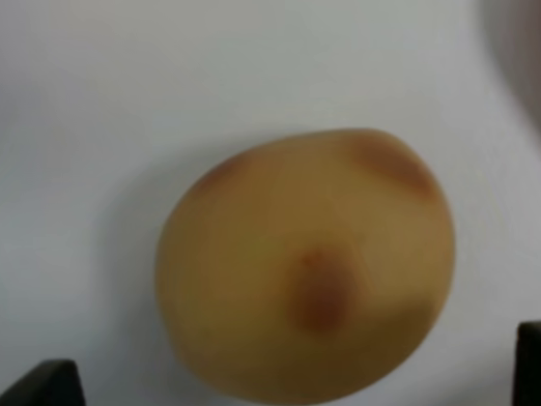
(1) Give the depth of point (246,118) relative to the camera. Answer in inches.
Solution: roughly 7.6 inches
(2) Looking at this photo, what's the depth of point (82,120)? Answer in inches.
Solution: roughly 7.7 inches
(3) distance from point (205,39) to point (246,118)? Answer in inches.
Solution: roughly 1.0 inches
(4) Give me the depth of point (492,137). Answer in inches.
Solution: roughly 7.4 inches
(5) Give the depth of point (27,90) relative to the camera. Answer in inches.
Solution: roughly 7.8 inches
